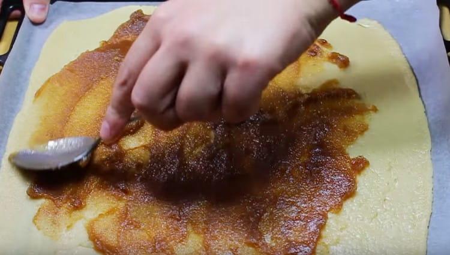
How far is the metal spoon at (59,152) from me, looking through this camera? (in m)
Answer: That's 0.489 metres.
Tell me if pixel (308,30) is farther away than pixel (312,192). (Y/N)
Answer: N
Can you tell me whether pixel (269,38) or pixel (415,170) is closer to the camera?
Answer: Going with pixel (269,38).
